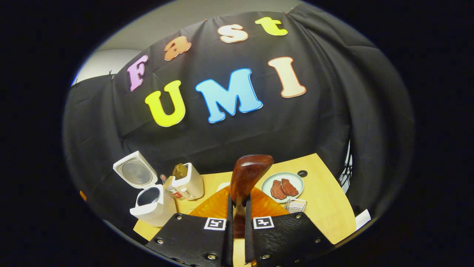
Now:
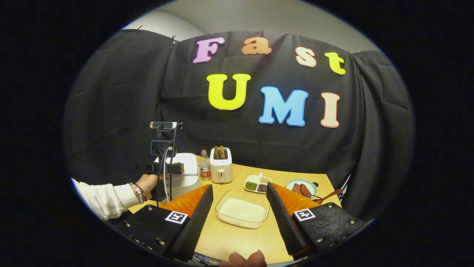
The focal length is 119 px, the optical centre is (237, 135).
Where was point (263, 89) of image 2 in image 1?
[197, 87]
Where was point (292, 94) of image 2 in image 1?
[232, 78]
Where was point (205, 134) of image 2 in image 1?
[170, 154]
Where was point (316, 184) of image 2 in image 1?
[303, 173]
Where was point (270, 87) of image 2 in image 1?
[204, 81]
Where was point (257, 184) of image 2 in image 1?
hidden
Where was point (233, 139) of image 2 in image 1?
[196, 150]
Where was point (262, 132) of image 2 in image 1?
[219, 131]
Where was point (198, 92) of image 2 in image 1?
[145, 117]
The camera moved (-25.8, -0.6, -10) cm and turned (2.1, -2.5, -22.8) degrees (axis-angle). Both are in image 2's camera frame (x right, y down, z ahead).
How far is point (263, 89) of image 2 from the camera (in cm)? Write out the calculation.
Same point in image 1: (197, 87)
Lens distortion: too large to triangulate
Depth by eye ≈ 77.6 cm
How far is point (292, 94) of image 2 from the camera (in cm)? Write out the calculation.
Same point in image 1: (232, 78)
Lens distortion: too large to triangulate
Depth by eye ≈ 74.6 cm
